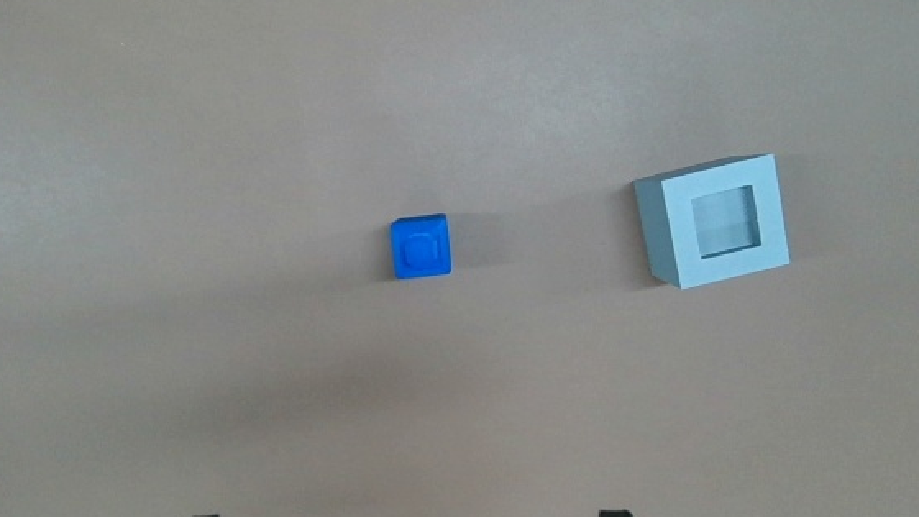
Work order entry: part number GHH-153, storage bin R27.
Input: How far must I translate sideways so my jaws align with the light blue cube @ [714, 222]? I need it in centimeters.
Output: right: 21.6
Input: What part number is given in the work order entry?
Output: The part number is GHH-153.
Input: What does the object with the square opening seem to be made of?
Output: It seems to be made of a hard, smooth material such as plastic.
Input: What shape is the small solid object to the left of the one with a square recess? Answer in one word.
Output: Cube
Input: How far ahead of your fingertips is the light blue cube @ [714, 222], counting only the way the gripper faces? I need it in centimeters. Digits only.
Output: 36.8
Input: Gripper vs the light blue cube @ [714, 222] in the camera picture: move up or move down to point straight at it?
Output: up
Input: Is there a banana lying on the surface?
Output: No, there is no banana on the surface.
